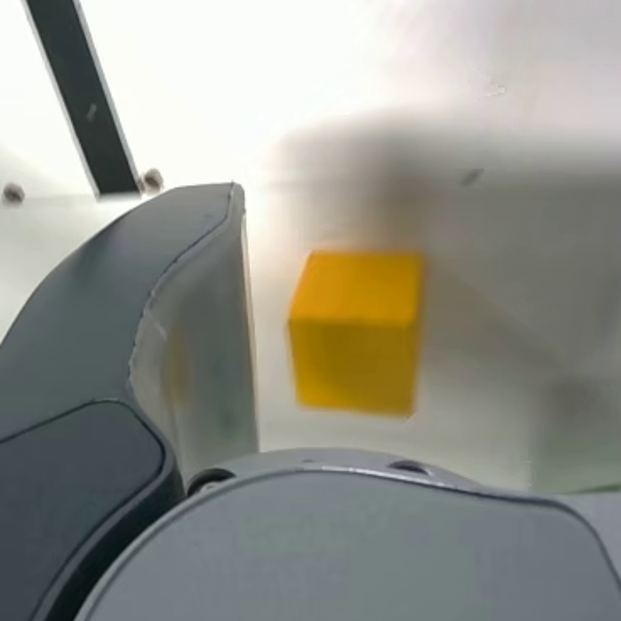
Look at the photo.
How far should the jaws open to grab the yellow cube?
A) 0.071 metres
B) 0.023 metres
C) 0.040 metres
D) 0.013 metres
C
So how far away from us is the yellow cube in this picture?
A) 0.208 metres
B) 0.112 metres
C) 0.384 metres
A
